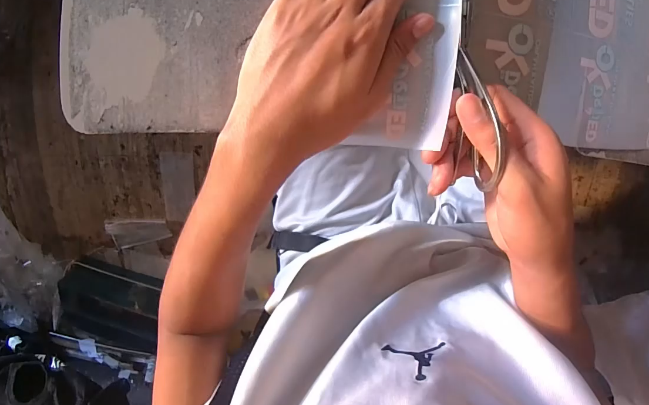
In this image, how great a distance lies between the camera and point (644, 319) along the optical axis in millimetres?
634

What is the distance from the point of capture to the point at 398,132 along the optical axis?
25.3cm

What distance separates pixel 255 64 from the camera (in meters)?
0.22

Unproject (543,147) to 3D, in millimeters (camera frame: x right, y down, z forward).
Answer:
(137, -35, 197)

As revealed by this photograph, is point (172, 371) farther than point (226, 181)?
Yes

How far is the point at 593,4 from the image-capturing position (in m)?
0.21

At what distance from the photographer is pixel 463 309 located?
0.33 metres

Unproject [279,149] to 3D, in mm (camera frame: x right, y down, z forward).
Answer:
(-28, -32, 221)

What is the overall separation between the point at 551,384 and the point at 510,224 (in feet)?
0.47

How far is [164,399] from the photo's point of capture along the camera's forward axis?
0.878 ft

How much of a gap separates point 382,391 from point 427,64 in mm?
228

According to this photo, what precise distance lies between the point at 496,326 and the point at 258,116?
0.27 meters

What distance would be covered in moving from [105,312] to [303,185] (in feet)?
3.42

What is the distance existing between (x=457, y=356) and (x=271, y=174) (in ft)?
0.66

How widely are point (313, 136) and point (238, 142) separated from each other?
0.158 ft

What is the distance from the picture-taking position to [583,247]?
124.5cm

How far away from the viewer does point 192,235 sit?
27.9cm

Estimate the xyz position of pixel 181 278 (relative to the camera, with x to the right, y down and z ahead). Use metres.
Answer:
(-0.129, 0.066, 0.300)

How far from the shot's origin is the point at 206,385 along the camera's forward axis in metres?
0.28
